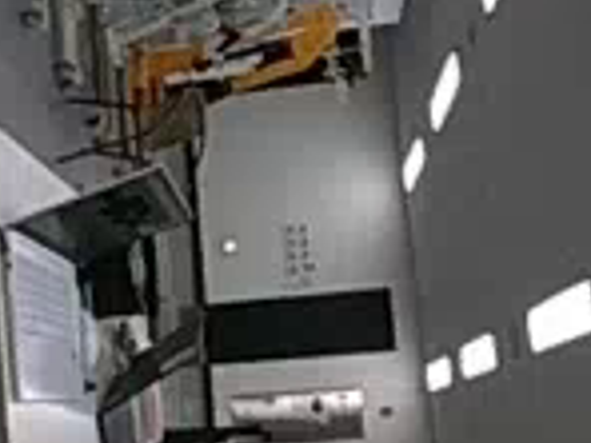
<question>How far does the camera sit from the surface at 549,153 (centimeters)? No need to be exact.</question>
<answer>537</answer>
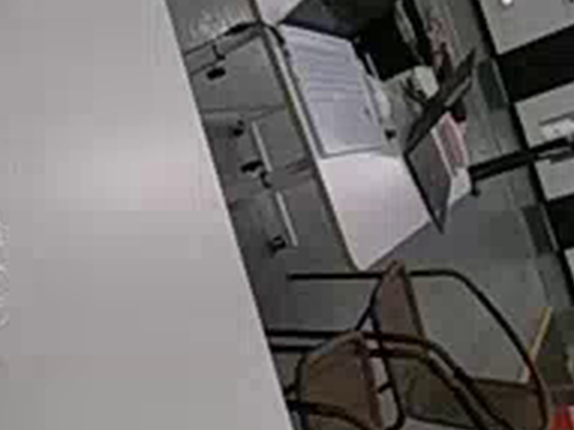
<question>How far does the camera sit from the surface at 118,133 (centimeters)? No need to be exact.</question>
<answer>49</answer>
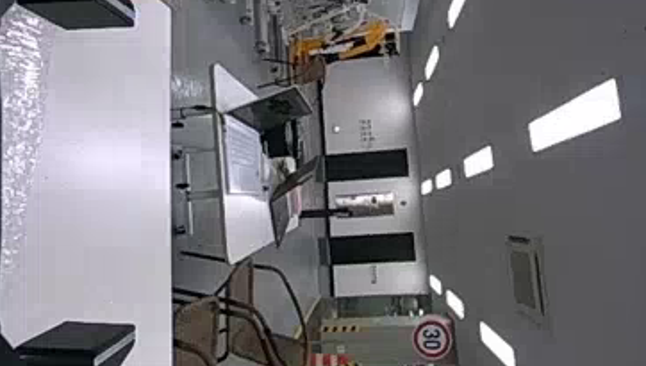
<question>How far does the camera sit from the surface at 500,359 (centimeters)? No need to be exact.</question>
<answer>462</answer>
